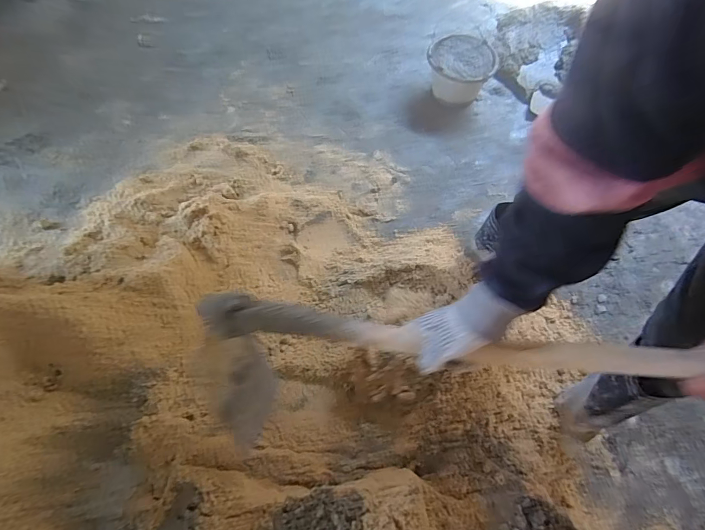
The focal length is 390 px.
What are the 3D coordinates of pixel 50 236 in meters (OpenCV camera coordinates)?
(-0.938, -0.088, 1.204)

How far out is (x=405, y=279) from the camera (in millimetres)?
1051

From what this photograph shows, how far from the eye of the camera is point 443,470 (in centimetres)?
72.9

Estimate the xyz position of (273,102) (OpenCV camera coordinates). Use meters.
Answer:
(-0.306, -0.630, 1.505)

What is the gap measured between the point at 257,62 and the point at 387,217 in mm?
932

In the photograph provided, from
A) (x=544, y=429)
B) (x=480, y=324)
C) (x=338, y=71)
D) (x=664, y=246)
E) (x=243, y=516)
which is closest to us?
(x=480, y=324)

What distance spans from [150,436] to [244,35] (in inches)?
64.26

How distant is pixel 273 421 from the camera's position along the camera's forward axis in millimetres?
904

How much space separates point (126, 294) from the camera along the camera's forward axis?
85.2 cm

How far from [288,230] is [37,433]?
2.378ft

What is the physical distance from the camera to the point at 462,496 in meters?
0.691

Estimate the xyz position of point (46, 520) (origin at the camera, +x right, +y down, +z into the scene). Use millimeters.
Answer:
(-526, 439, 667)

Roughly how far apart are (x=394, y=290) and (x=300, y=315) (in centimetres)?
54.1

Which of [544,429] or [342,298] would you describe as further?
[342,298]

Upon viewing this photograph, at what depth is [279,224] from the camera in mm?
1160

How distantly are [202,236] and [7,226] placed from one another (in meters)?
0.746

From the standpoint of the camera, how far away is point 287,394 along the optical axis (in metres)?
0.947

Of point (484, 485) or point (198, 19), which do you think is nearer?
point (484, 485)

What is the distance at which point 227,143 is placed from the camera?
1.366m

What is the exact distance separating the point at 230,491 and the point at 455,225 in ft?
3.056

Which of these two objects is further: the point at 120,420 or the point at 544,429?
the point at 544,429

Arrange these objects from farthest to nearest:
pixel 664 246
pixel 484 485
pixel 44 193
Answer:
pixel 44 193 → pixel 664 246 → pixel 484 485

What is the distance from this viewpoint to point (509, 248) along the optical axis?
0.433m
